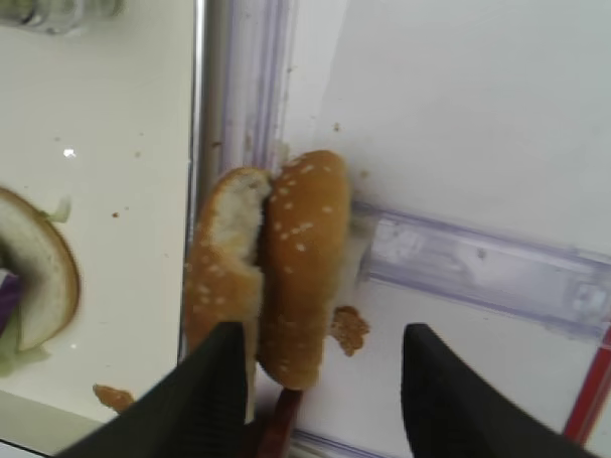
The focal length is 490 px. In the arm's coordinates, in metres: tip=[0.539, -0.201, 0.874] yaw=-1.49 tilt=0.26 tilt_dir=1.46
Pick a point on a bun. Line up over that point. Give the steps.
Bun: pixel (305, 231)
Spot straight below the gripper: (373, 249)
Offset right in the picture ≈ -0.013 m
Offset up in the picture ≈ 0.023 m
Picture right, in the arm's axes = (cos(yaw), sin(yaw)) = (cos(-1.49), sin(-1.49)) = (0.081, -0.997)
Picture up, in the arm's axes = (-sin(yaw), cos(yaw)) = (0.997, 0.081)
Move = offset right × picture right + offset up × picture up = -0.013 × (0.081, -0.997) + 0.023 × (0.997, 0.081) = (0.022, 0.015) m
New position = tip + move = (0.539, -0.201) + (0.022, 0.015) = (0.561, -0.186) m
Distance to move = √(0.022² + 0.015²) = 0.027 m
Lined up before the move (within 0.02 m)? 0.027 ≥ 0.02, so no
